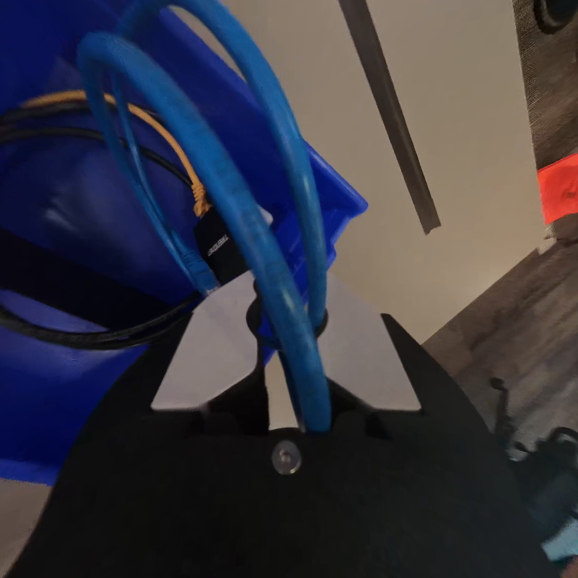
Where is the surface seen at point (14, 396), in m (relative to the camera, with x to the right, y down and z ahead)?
(-0.230, 0.090, 0.203)

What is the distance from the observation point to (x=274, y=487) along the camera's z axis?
0.148ft

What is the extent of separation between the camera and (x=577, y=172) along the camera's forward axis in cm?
112.5

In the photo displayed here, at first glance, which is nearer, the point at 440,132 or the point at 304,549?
the point at 304,549

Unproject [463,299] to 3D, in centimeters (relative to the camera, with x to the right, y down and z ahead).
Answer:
(24.1, 1.4, 33.5)

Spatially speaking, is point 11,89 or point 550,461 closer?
point 11,89

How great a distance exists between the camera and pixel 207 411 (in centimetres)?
6.2

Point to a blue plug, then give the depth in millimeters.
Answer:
(200, 272), 143 millimeters

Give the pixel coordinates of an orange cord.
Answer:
(200,200)

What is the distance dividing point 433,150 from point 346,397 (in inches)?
11.82

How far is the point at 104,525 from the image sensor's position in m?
0.04

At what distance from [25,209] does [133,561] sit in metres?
0.24

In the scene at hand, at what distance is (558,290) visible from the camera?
59.22 inches

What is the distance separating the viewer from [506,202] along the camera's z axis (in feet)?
1.03

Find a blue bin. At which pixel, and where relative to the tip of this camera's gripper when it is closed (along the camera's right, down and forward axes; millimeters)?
[78, 219], offset (-161, -44, 43)

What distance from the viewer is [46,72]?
0.16m

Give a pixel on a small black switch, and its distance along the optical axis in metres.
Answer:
(219, 247), 0.156 metres

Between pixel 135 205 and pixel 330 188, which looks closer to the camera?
pixel 330 188

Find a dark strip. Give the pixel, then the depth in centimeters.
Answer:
[391,109], 23.7 centimeters

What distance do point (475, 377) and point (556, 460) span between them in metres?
0.45

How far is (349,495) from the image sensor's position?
0.145 ft

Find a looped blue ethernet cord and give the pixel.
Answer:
(219, 175)

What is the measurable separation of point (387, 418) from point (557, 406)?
9.495 ft
